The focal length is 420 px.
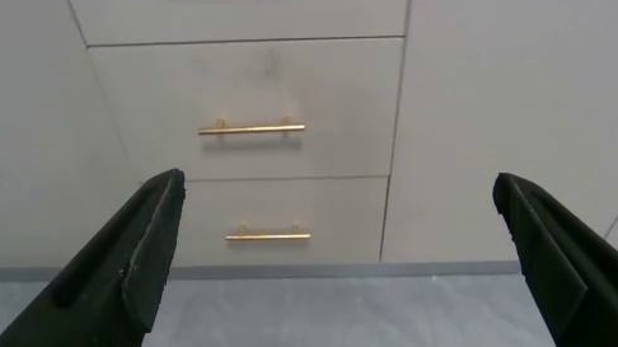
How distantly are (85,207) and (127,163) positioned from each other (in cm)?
13.5

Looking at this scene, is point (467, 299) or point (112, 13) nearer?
point (112, 13)

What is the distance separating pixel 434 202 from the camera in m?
0.672

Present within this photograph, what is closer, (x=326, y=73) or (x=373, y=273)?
(x=326, y=73)

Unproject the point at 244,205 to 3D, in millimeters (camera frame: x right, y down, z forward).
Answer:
(-104, 52, 675)

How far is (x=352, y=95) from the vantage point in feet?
1.796

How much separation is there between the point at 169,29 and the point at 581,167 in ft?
2.001

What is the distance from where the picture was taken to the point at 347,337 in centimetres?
72.1

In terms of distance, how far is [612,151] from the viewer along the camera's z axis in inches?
23.84

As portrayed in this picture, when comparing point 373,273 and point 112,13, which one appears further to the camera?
point 373,273

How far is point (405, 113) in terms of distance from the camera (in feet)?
1.850

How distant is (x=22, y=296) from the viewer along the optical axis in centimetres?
82.2

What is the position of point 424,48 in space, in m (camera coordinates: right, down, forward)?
(0.138, -0.149, 0.505)

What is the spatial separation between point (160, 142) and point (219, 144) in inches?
3.30

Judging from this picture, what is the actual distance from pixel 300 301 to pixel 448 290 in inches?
11.19

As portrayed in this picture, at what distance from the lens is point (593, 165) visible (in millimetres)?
621

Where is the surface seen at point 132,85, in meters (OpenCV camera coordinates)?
(-0.226, -0.112, 0.541)

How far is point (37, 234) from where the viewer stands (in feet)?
2.397

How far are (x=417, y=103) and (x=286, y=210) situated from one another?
26.9cm

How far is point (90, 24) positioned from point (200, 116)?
163 millimetres

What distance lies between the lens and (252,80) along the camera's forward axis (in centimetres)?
53.4
